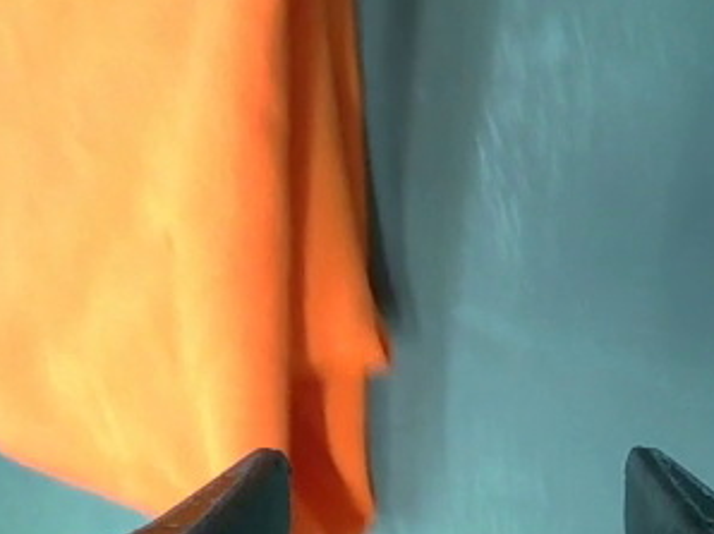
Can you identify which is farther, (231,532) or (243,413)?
(243,413)

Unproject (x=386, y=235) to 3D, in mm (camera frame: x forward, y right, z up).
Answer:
(204, 7, 6)

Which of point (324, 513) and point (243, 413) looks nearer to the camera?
point (243, 413)

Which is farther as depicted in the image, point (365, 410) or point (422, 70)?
point (365, 410)

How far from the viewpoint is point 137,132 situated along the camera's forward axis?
0.184m

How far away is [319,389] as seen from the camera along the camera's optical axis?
21.2 centimetres

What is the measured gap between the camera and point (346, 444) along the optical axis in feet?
0.729

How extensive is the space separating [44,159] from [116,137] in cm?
2.5

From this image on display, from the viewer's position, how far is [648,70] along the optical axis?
15.5cm

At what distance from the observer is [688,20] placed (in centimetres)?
14.8

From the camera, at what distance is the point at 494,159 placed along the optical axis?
0.180 metres

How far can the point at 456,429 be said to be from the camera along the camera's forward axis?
21.1cm

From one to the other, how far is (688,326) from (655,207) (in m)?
0.023

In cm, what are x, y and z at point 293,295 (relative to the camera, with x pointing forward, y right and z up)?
(19.4, -1.2, -0.6)

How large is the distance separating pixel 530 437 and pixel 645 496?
2.87 inches

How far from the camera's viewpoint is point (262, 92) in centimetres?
16.8

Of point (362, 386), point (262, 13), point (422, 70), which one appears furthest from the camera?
point (362, 386)

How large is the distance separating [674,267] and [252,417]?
0.294 ft

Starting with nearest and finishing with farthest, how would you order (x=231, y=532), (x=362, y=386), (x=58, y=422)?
(x=231, y=532), (x=362, y=386), (x=58, y=422)

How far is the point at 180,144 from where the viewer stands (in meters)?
0.176

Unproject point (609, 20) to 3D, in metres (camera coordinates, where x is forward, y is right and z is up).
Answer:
(0.156, 0.042, 0.041)

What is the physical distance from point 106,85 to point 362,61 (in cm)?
4.9

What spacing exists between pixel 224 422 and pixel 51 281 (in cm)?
5.5
